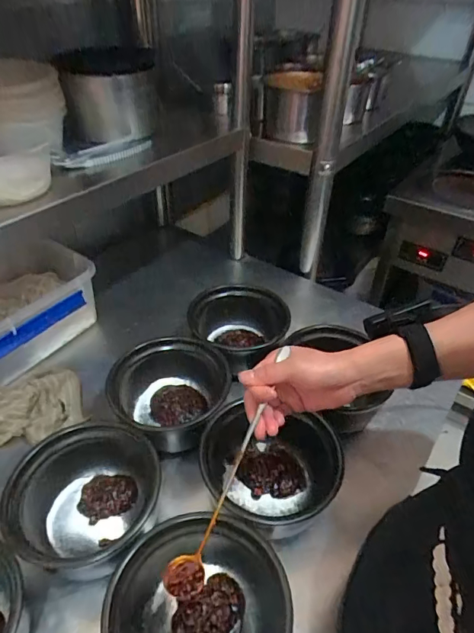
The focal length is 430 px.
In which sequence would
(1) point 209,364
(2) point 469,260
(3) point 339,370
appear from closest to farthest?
(3) point 339,370
(1) point 209,364
(2) point 469,260

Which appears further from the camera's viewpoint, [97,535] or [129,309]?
[129,309]

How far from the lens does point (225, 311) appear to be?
0.793m

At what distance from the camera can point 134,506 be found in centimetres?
55.4

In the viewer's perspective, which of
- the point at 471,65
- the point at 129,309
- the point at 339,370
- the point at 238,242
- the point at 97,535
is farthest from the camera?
the point at 471,65

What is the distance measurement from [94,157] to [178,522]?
54.4cm

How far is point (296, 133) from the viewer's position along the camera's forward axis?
85.9cm

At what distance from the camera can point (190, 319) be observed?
77.1 cm

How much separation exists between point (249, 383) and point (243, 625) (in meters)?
0.255

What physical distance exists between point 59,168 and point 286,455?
54.2 cm

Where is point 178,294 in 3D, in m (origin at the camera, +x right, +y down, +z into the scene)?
(-0.131, -0.051, 0.973)

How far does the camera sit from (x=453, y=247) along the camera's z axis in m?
1.275

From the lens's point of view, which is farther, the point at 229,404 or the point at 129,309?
the point at 129,309

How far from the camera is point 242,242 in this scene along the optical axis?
1.027 meters

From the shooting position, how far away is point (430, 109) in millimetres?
1460

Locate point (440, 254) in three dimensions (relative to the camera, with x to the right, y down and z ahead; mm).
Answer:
(612, -187, 1301)

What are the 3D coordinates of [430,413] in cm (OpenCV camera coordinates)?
(29.7, 14.9, 66.3)

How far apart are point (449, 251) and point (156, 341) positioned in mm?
1007

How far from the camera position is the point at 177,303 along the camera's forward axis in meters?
0.954

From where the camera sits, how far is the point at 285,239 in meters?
1.115

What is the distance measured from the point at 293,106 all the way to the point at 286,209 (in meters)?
0.231

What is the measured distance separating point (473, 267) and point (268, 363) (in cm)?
107.0
